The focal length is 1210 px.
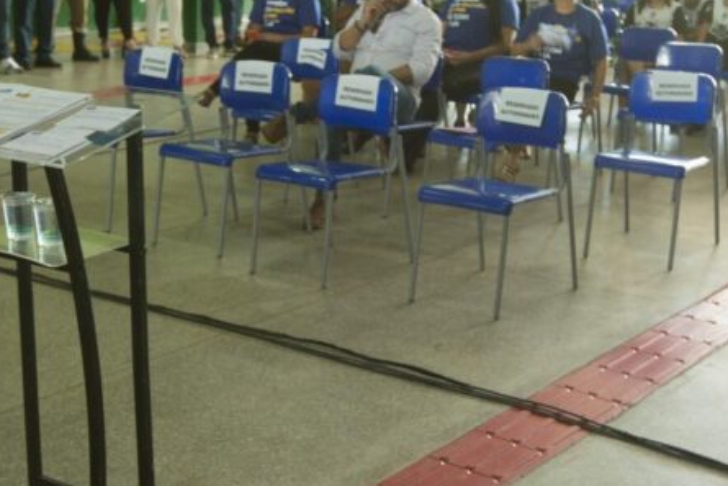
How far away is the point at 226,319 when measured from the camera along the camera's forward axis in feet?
15.5

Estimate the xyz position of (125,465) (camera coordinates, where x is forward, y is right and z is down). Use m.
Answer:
(3.48, -0.69, 0.64)

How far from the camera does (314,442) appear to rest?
12.0ft

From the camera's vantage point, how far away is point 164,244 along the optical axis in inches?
229

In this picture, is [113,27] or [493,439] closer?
[493,439]

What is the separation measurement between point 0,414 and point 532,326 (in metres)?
2.05

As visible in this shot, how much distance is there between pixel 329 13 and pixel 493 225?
4378 mm

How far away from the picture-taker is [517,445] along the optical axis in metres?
3.66

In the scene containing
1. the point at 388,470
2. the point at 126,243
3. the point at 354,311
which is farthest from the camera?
the point at 354,311

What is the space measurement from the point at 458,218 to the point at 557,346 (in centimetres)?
211

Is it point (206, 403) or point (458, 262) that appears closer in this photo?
point (206, 403)

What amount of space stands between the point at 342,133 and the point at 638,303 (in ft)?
7.70

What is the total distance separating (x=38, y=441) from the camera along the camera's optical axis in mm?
2912

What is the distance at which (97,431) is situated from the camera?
101 inches

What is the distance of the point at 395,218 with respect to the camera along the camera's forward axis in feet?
21.1

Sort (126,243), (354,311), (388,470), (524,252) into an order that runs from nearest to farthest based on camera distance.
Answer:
(126,243) → (388,470) → (354,311) → (524,252)

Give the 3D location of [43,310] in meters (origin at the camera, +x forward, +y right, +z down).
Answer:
(4.84, -1.29, 0.27)

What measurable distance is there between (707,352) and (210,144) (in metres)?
2.46

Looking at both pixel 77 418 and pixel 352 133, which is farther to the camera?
pixel 352 133

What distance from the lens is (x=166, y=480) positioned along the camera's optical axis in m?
3.39

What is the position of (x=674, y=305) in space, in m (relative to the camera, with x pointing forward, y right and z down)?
(5.09, 1.30, 0.26)

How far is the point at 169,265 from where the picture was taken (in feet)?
17.9

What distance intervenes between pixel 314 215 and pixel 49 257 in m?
3.76
